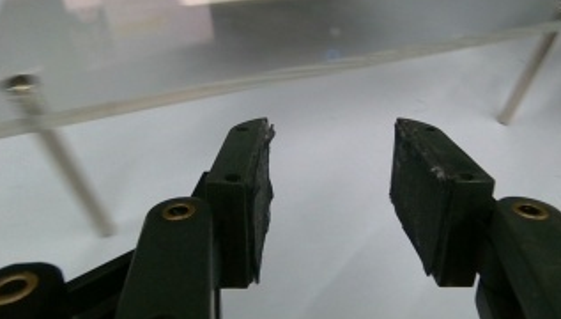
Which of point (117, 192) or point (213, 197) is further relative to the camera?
point (117, 192)

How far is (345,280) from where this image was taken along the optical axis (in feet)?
0.496

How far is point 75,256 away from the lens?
0.494 feet

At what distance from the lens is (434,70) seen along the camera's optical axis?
0.235 metres

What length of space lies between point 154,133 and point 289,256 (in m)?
0.088

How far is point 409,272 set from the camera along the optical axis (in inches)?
6.10

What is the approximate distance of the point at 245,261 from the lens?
80mm

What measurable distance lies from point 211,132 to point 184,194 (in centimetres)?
3.7

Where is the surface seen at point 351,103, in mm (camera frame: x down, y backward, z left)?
(-31, -211, -39)

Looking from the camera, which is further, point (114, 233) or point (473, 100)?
point (473, 100)

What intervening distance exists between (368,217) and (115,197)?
109 millimetres

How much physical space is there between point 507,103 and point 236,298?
0.605 feet

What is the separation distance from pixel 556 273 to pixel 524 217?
0.045ft

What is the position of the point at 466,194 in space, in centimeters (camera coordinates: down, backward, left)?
(0.6, -6.9, -3.5)

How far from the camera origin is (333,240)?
0.161 metres

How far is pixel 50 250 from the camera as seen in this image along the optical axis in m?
0.151

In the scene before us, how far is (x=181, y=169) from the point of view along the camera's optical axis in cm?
17.7

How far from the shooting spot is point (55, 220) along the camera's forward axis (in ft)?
0.520

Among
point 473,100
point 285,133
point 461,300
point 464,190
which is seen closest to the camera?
point 464,190

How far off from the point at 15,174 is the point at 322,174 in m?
0.133

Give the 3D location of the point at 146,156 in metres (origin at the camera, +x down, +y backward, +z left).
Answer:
(-0.001, -0.180, 0.061)

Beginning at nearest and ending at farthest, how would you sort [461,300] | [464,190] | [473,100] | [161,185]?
[464,190] → [461,300] → [161,185] → [473,100]

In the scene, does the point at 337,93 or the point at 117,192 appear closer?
the point at 117,192
